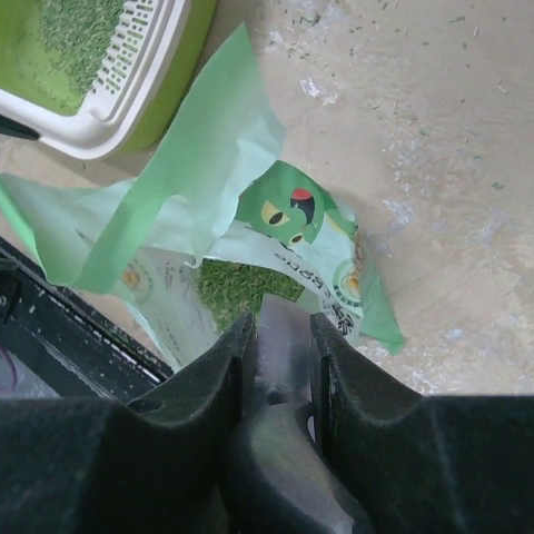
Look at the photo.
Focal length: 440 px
**Question:** What is the Euclidean distance from the gripper fingertips to the bag at (269, 205)?
Options: 9.0 inches | 17.0 inches
**Answer:** 9.0 inches

